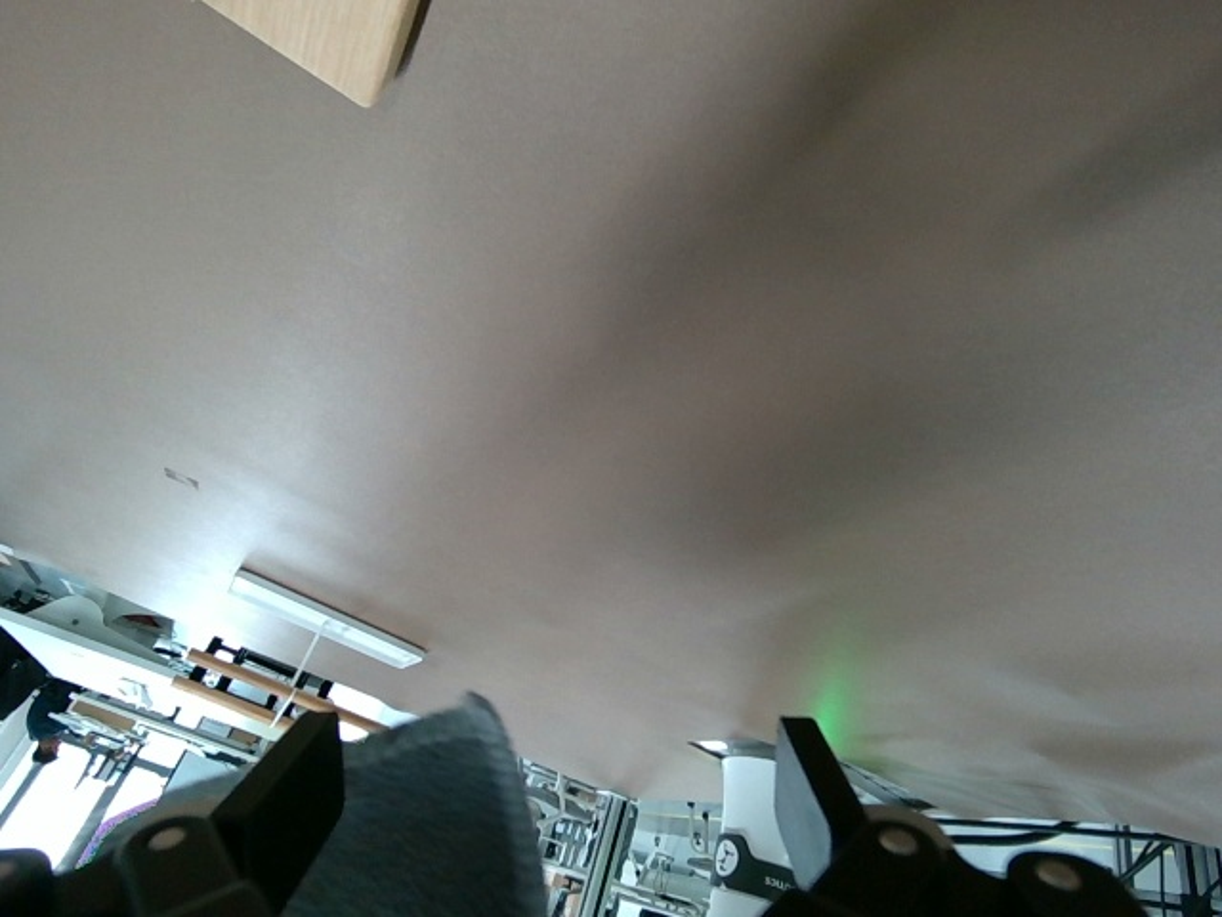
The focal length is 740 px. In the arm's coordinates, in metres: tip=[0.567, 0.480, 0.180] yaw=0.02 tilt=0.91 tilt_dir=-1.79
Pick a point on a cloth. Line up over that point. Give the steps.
Cloth: pixel (430, 831)
Where the gripper would land: (726, 219)
Offset right in the image ≈ -0.023 m
Offset up in the image ≈ -0.010 m
Image right, in the arm's axes = (cos(yaw), sin(yaw)) = (cos(0.02), sin(0.02)) = (1.000, 0.020)
Image up, in the arm's axes = (-sin(yaw), cos(yaw)) = (-0.020, 1.000)
Move = offset right * image right + offset up * image up = -0.023 * (1.000, 0.020) + (-0.010) * (-0.020, 1.000) = (-0.023, -0.010) m
Target = tip + move = (0.567, 0.480) + (-0.023, -0.010) = (0.544, 0.470) m
Distance to move = sqrt((-0.023)^2 + (-0.010)^2) = 0.025 m
Lined up to begin with (within 0.02 m)? 0.025 >= 0.02, so no
